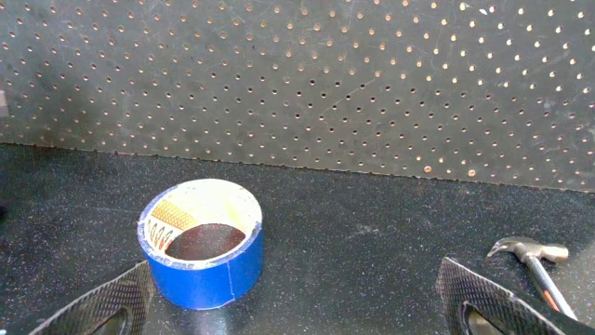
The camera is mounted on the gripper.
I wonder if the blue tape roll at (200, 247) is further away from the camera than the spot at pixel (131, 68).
no
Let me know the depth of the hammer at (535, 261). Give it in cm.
Its depth is about 25.0 cm.
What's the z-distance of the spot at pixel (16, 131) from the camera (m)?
Maybe 0.383 m.
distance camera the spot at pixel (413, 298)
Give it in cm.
Somewhere near 23.6 cm.
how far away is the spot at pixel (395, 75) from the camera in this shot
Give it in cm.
Looks like 29.9 cm.
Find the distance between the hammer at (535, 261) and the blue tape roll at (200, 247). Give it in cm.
Roughly 28.3 cm.
